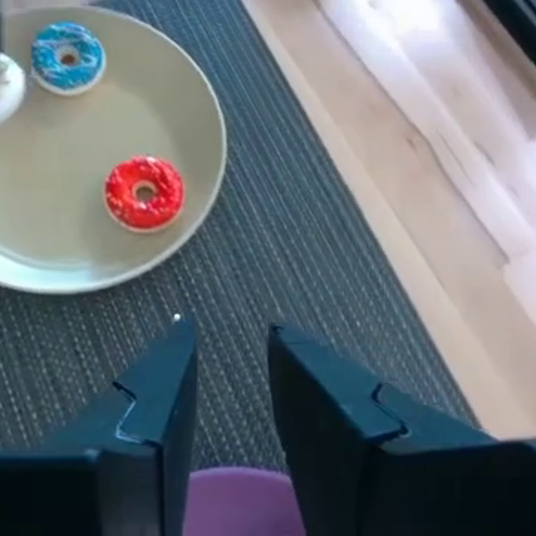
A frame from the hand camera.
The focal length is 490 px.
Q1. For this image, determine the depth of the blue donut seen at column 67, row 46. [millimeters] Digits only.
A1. 319

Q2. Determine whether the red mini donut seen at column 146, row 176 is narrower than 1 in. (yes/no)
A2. No.

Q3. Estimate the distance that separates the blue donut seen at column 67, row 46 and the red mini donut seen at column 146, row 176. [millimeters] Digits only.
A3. 108

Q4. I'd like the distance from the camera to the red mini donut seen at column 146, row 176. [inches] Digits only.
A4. 11.7

